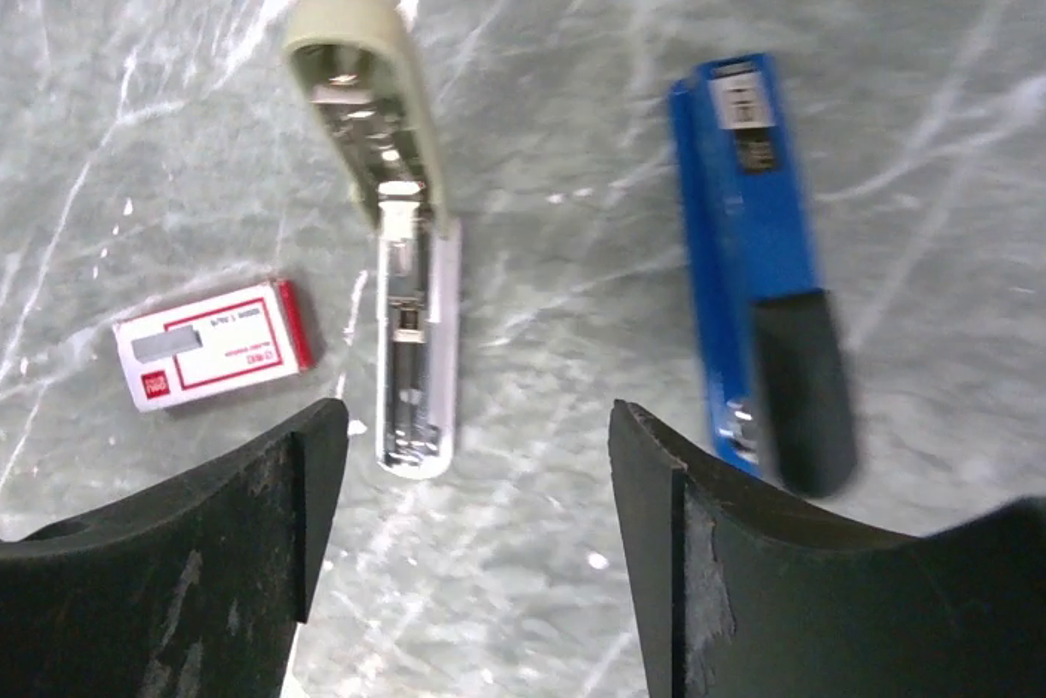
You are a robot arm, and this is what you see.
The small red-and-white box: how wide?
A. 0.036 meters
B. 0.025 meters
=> A
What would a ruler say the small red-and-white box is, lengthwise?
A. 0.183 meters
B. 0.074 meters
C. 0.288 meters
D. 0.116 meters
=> B
